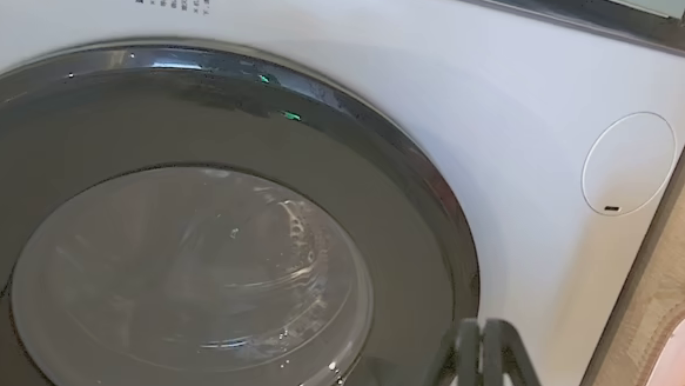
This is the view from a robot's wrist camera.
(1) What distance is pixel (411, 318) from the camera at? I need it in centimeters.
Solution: It's roughly 55.0 cm from the lens.
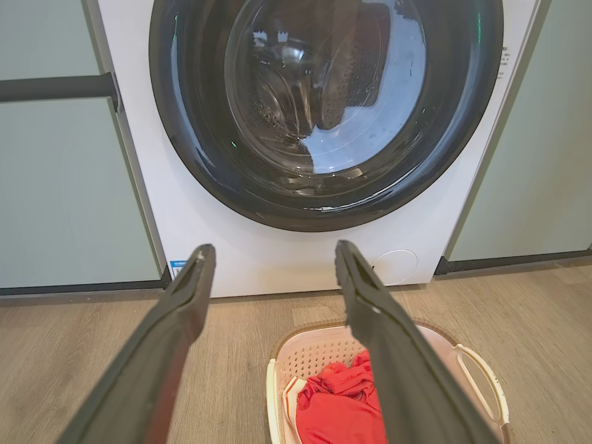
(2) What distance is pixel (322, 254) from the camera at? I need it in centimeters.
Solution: It's roughly 63.9 cm from the lens.
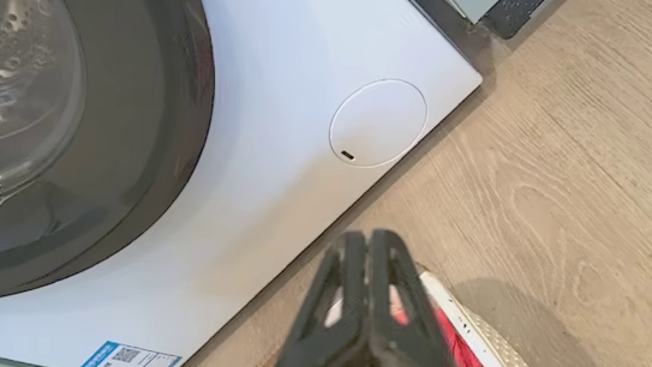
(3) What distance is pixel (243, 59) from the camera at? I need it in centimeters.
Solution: It's roughly 52.3 cm from the lens.
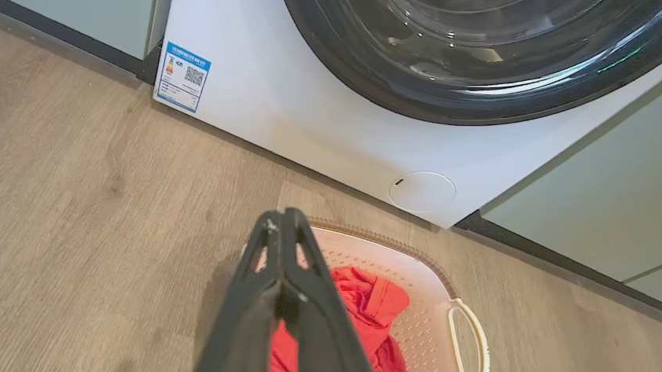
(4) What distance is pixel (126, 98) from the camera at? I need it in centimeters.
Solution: It's roughly 62.0 cm from the lens.
